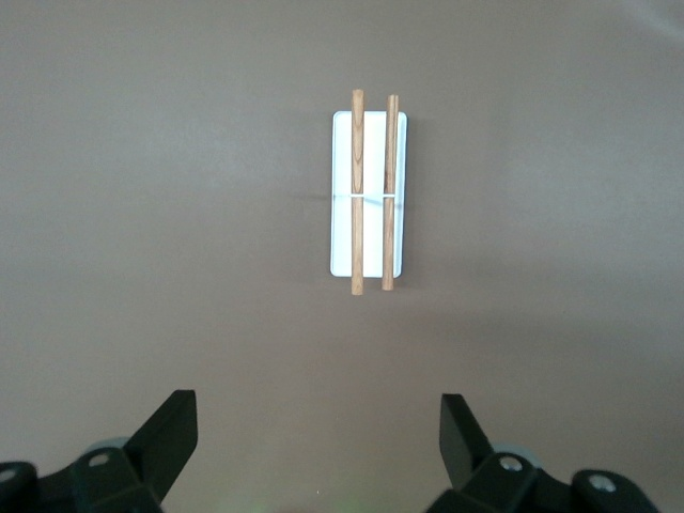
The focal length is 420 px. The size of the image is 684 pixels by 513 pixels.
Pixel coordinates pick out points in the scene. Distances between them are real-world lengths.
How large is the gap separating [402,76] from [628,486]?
1.918 feet

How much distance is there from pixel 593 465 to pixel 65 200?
931 mm

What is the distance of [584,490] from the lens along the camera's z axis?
0.097 metres

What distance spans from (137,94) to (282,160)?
234mm

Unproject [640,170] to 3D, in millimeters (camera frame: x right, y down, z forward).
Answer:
(431, -132, 599)

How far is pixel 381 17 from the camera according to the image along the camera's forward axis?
58.0 centimetres

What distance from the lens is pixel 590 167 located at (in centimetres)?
60.1

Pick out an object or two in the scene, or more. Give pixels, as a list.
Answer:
- rack [369,192]

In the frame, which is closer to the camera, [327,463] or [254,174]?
[254,174]

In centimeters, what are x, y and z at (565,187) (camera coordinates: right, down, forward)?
(32.5, -10.8, 60.6)

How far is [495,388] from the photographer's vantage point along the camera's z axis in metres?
0.651

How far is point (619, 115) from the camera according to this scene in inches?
23.22

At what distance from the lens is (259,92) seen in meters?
0.599

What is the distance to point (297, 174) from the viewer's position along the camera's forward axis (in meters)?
0.614

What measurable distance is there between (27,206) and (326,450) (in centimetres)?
60.5

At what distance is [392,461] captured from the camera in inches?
26.46

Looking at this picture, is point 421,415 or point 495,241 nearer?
point 495,241

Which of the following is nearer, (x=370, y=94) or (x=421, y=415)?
(x=370, y=94)
